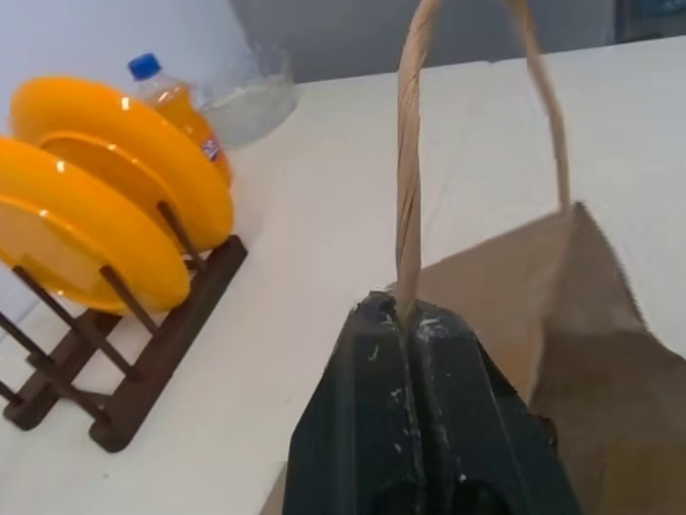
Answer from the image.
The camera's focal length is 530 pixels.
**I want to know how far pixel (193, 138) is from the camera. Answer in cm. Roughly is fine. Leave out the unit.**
54

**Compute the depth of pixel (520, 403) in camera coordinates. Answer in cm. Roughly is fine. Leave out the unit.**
7

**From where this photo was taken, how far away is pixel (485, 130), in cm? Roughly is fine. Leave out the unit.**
50

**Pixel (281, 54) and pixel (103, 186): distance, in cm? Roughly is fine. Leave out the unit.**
45

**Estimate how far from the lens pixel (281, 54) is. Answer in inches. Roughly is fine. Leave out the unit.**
28

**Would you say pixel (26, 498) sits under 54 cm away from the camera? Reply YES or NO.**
YES

